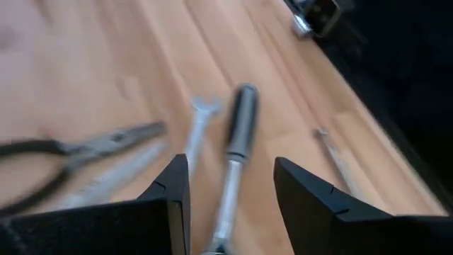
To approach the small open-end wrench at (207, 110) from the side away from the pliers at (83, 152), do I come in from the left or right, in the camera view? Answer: Right.
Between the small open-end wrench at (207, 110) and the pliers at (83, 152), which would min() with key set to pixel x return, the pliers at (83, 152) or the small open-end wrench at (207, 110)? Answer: The pliers.
